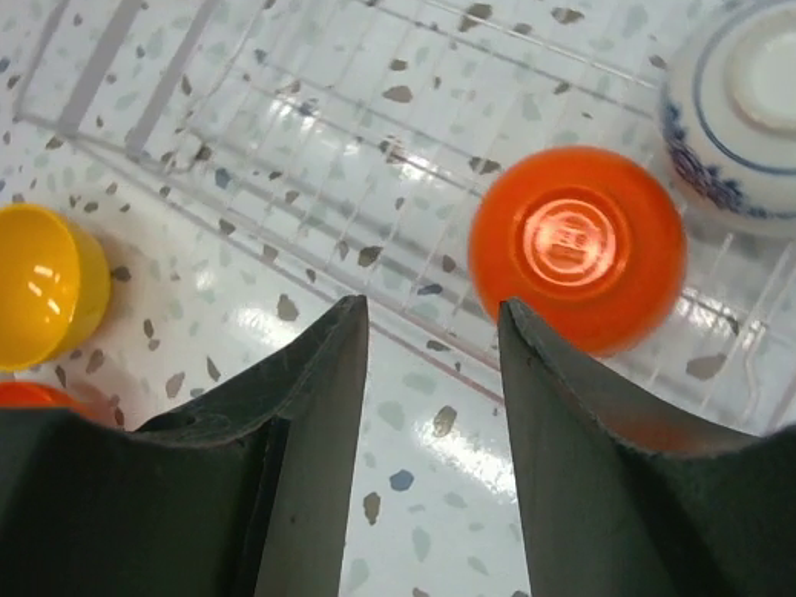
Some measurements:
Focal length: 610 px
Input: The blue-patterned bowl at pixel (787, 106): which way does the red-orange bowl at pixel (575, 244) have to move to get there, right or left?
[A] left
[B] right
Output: B
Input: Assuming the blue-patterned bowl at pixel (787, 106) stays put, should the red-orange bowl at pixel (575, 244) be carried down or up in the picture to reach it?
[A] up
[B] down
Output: A
